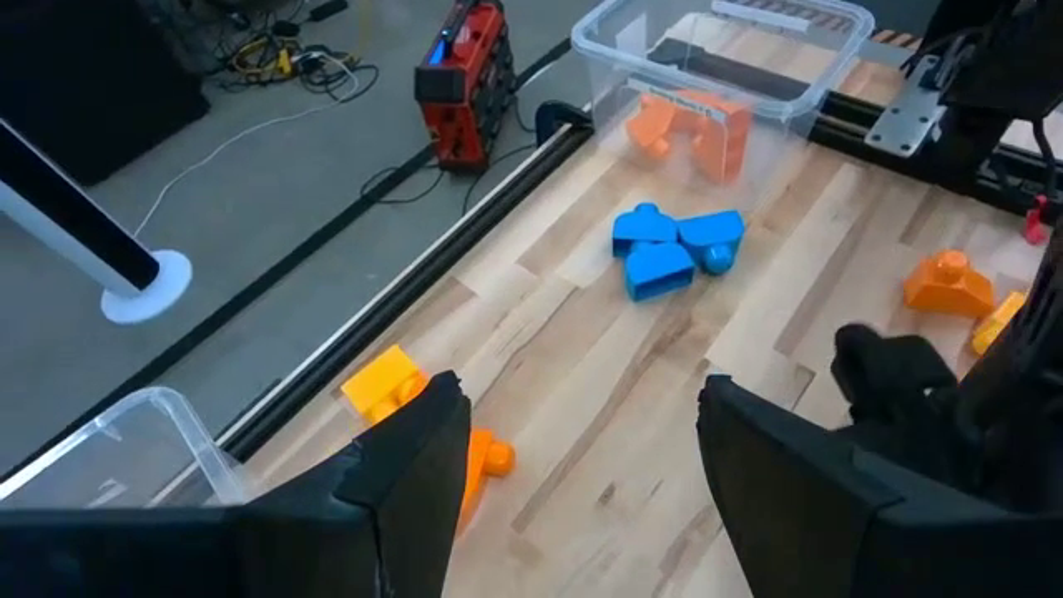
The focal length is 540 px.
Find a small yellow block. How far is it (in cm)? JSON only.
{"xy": [389, 382], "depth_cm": 48.6}
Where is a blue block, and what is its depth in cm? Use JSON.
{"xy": [640, 225], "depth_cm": 55.2}
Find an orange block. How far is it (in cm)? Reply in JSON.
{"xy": [947, 289], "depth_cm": 46.7}
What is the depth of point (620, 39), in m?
0.615
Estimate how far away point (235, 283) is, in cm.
177.3
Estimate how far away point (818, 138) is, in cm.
62.9
